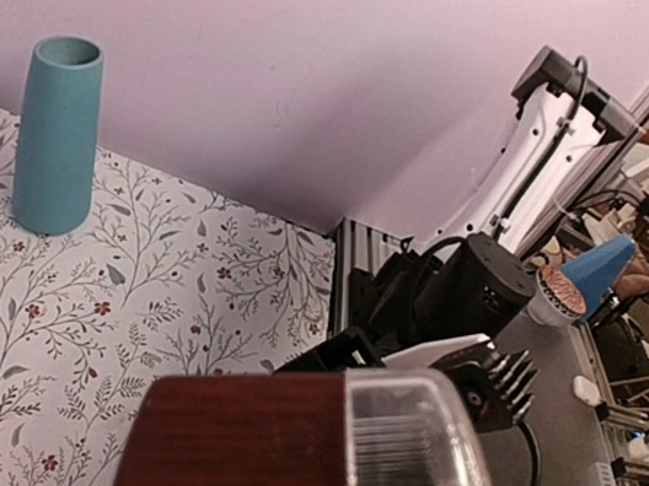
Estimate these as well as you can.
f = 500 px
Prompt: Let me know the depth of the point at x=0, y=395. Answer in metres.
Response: 0.366 m

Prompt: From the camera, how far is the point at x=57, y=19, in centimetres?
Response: 58.9 cm

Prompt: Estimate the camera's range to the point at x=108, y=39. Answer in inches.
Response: 24.1 in

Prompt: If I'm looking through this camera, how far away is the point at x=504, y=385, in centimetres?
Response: 18.8 cm

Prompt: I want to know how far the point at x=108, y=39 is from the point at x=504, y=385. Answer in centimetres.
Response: 66.4 cm

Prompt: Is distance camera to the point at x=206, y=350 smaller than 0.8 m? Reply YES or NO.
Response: YES

